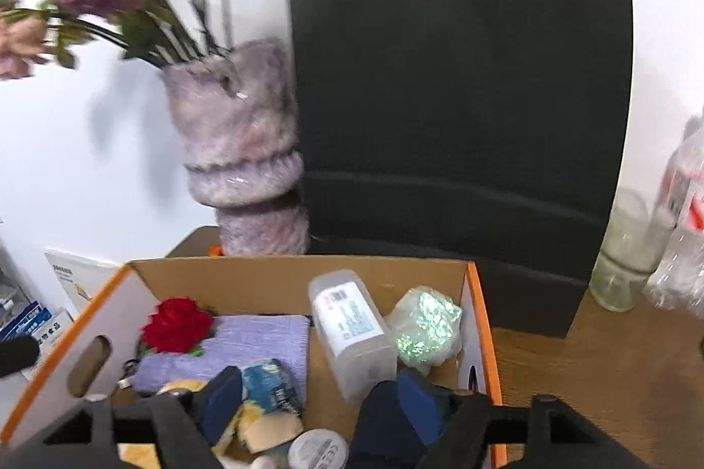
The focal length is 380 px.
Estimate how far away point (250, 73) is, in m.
0.28
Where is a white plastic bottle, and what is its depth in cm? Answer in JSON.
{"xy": [352, 330], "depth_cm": 24.7}
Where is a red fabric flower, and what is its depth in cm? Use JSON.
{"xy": [177, 325], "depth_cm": 29.3}
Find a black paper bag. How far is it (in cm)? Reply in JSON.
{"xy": [458, 113], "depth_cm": 23.5}
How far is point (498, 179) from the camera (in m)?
0.25
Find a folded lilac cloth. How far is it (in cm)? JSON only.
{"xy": [251, 346], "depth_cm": 31.3}
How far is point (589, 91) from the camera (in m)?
0.17
